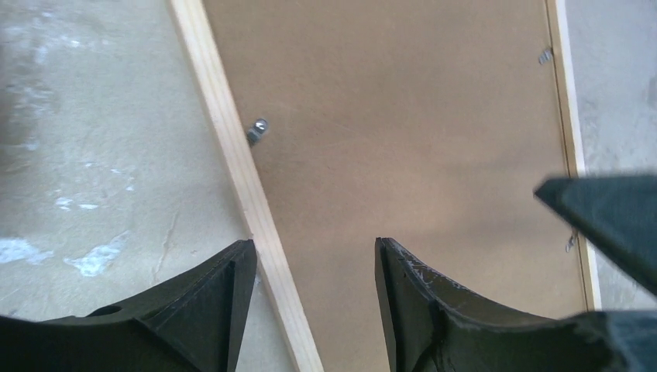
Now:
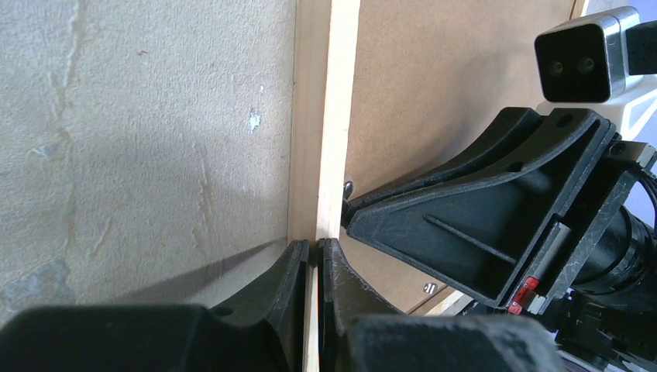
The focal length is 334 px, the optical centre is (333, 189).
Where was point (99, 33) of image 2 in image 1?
[174, 246]
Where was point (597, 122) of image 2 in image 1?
moved
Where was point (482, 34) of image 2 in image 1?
[458, 195]
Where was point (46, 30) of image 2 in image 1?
[153, 249]
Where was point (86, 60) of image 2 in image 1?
[167, 259]
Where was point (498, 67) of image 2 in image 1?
[487, 214]
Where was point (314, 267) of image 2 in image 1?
on the gripper
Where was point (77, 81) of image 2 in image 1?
[162, 269]
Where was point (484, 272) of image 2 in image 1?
out of view
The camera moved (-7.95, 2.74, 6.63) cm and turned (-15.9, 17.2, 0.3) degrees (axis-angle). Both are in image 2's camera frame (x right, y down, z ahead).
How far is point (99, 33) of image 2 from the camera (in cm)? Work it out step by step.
Same point in image 1: (174, 246)
Lens distortion: small
Without the rotation = (174, 246) rotated by (15.9, -17.2, -0.3) degrees = (28, 155)
Disparity in y = 155 - 33 = 122 px
Pixels from centre = 155 - 189 = -34 px
Depth = (focal length * move down - pixels from centre * move ahead) / disparity = (334 * 2.74 - (-34) * 6.63) / 122 = (915.16 - (-225.42)) / 122 = 1140.58 / 122 = 9.3 cm
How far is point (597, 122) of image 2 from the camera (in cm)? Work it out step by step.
Same point in image 1: it moved, so can't triangulate
Depth ~ 14.9 cm
